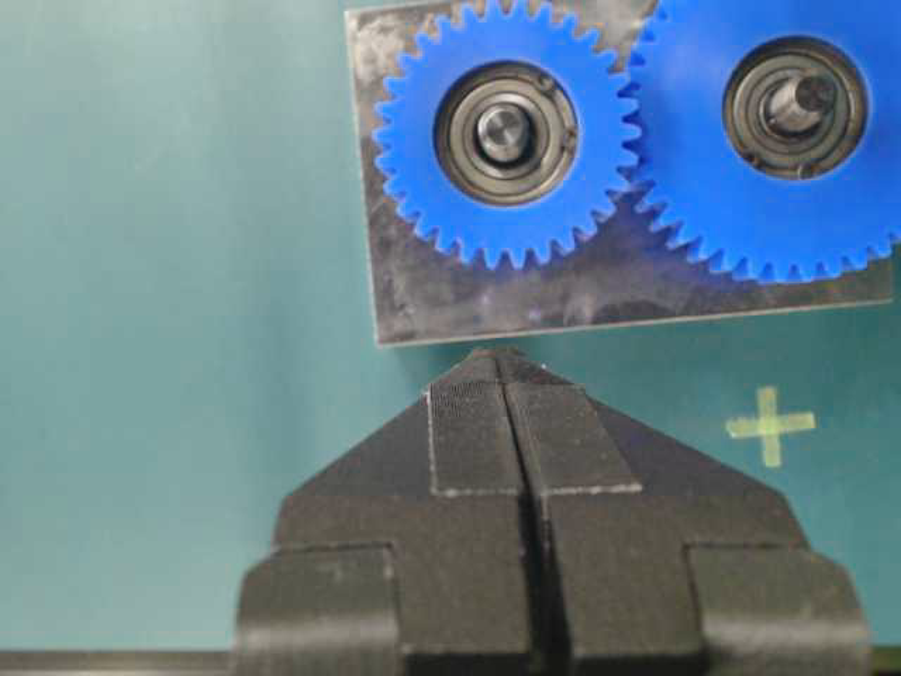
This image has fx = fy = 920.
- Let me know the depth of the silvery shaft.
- approximately 0.207 m
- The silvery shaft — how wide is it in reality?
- approximately 0.012 m
